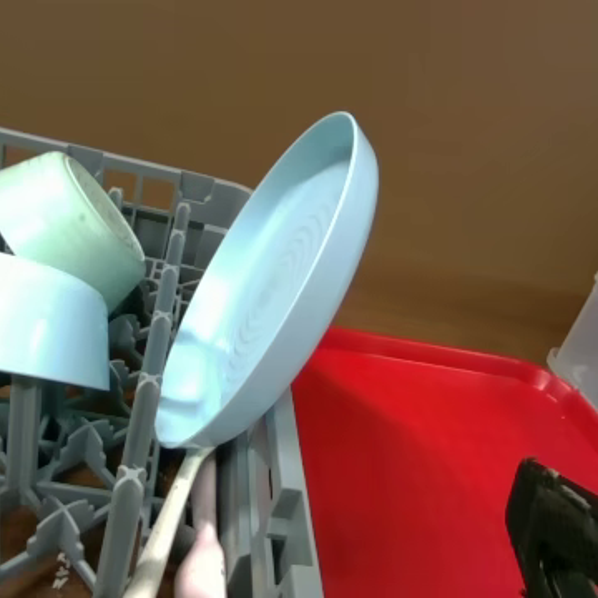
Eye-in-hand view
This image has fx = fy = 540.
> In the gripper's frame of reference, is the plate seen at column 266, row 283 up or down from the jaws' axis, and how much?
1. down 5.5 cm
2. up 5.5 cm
1.
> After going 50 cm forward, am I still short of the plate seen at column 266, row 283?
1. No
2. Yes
1.
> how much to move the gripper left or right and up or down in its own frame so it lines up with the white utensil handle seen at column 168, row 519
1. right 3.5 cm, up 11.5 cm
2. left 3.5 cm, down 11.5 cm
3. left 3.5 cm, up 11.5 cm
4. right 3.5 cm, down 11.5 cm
2.
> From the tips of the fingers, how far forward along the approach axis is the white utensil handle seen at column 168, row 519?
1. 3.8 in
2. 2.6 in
1.
